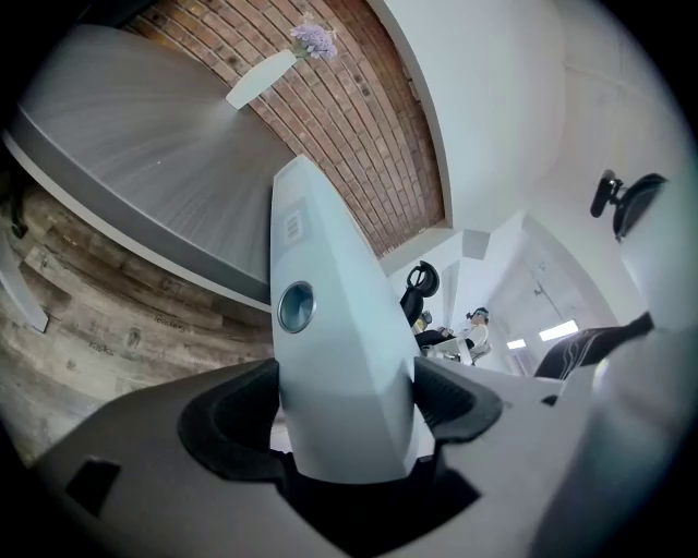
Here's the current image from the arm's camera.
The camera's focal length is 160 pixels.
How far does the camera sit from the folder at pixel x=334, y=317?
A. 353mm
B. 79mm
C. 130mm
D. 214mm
B

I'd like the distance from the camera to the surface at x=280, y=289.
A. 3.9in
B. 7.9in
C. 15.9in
A

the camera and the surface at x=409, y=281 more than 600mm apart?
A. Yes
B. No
A

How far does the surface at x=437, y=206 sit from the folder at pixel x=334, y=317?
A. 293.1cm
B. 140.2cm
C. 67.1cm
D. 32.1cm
B

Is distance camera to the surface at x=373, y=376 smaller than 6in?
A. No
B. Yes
B

